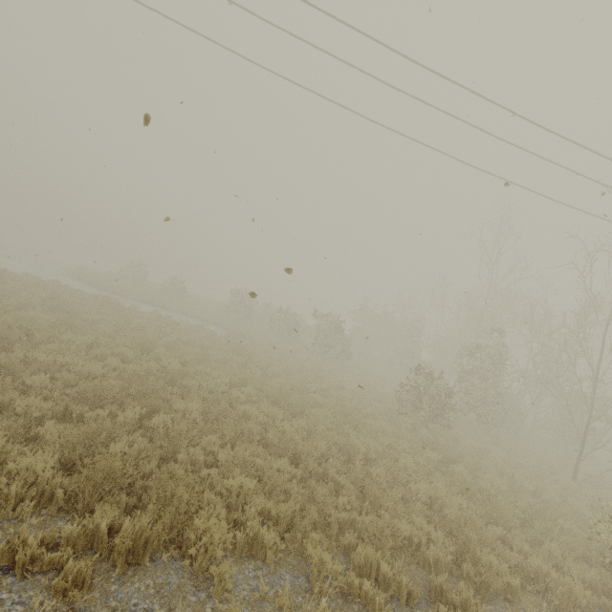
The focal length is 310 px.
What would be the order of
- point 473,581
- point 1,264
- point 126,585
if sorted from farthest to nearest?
1. point 1,264
2. point 473,581
3. point 126,585

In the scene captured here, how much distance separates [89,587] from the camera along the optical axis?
332 cm

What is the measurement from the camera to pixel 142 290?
25.5m

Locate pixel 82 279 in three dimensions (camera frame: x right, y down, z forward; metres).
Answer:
(-18.38, -2.16, 25.19)

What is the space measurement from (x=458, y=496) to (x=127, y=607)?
6892 mm

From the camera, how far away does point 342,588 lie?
14.0 feet

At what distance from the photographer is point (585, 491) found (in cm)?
1045

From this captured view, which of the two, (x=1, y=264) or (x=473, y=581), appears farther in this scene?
(x=1, y=264)

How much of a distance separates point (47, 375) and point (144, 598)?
18.7 feet

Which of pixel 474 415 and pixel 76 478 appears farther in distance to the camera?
pixel 474 415

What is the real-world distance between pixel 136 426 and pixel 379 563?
5.28m

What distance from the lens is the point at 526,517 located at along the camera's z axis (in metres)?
7.55

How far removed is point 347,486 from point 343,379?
36.7 feet

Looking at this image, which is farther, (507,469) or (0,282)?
(0,282)

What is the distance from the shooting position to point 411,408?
15.1 m

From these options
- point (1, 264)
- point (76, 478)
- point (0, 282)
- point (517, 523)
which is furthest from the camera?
point (1, 264)

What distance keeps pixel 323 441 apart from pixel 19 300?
12989 mm

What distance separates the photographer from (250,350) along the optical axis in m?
16.2

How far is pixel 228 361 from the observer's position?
1340cm

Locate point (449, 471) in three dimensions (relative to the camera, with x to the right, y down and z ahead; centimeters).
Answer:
(432, 498, 918)

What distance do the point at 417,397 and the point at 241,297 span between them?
64.3ft

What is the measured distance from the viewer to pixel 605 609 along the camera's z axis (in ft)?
18.4

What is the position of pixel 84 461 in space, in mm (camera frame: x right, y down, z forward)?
(-3473, 2438, 4801)
